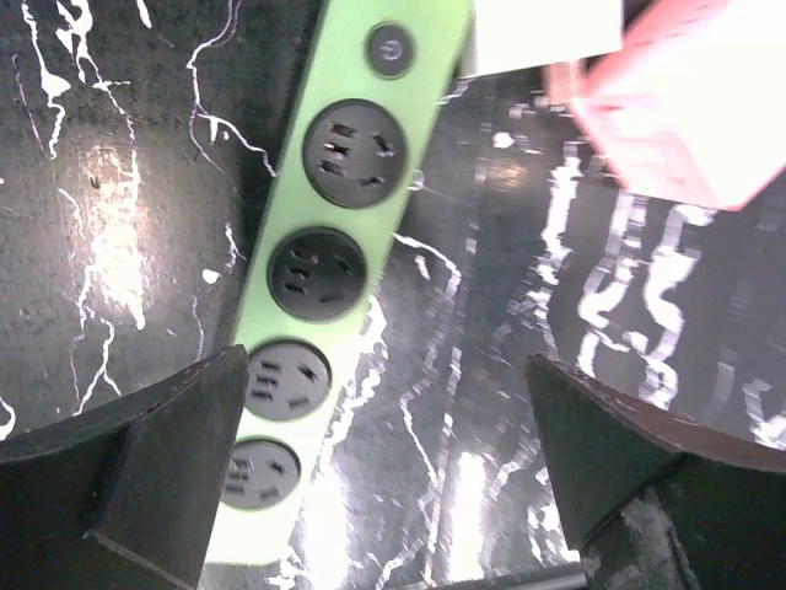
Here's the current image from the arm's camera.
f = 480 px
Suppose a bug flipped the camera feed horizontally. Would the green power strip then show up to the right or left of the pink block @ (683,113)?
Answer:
right
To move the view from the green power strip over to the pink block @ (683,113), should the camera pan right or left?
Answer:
right
